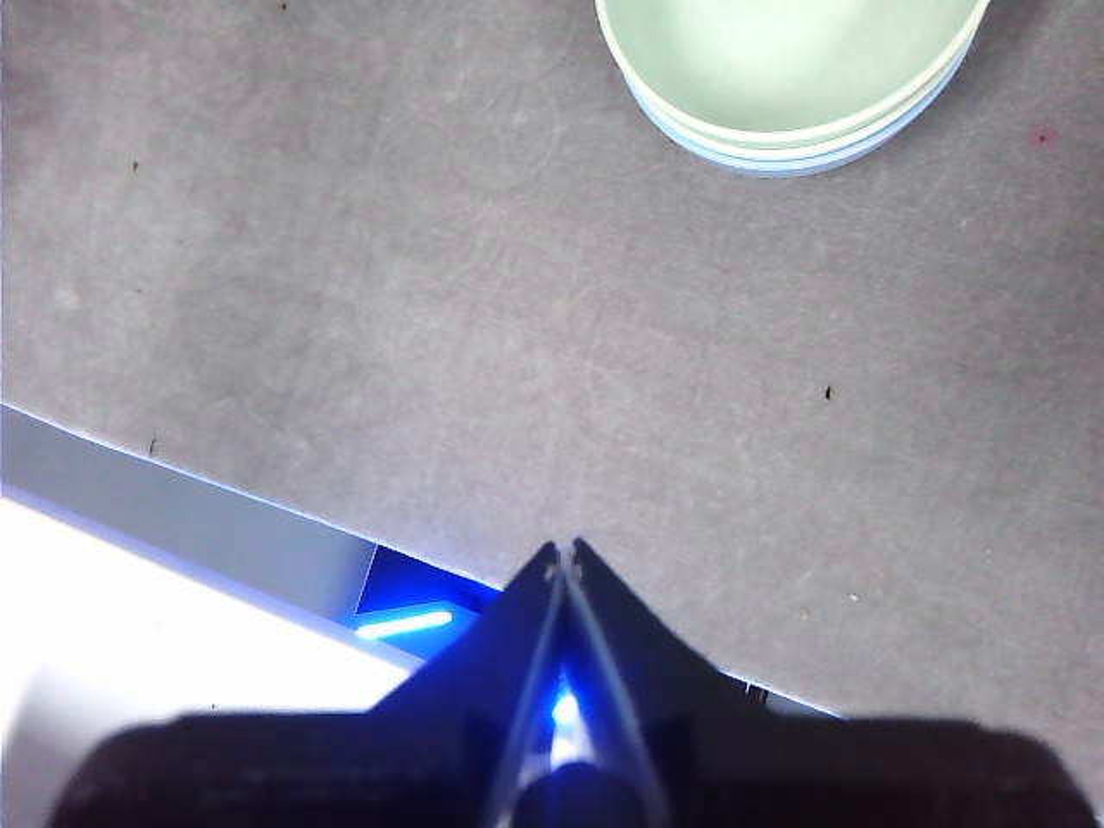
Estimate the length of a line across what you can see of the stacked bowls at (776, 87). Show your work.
Real span ≈ 11.2 cm
Edges: (628, 87), (946, 87)
Span in pixels = 946 - 628 = 318 px
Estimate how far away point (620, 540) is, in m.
0.35
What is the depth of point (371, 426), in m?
0.39
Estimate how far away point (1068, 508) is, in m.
0.31
